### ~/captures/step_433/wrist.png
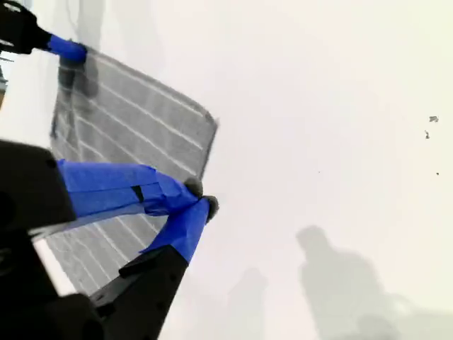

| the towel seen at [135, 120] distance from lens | 378mm |
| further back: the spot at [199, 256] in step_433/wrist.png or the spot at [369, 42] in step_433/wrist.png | the spot at [199, 256] in step_433/wrist.png |
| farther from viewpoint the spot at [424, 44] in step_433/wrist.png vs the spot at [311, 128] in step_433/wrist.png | the spot at [311, 128] in step_433/wrist.png |
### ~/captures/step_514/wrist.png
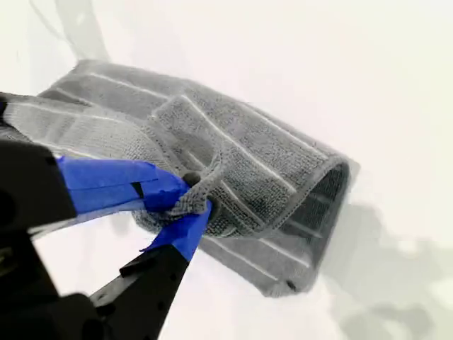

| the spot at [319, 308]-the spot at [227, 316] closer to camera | the spot at [319, 308] |
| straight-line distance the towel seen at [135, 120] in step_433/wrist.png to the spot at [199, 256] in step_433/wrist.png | 179mm |
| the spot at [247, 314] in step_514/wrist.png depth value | 255mm |
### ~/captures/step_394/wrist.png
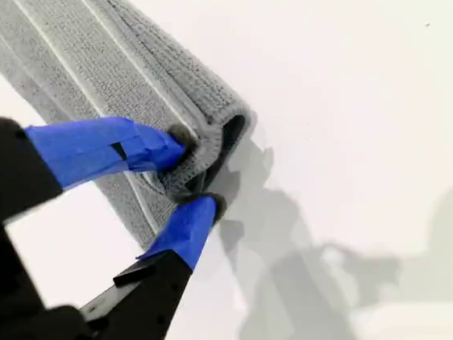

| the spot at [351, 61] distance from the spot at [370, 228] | 62mm |
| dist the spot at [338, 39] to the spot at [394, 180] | 55mm |
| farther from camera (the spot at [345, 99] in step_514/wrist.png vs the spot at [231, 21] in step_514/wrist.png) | the spot at [231, 21] in step_514/wrist.png |
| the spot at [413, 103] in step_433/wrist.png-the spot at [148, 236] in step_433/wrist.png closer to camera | the spot at [413, 103] in step_433/wrist.png |
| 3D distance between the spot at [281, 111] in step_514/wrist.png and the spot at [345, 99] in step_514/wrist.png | 44mm |
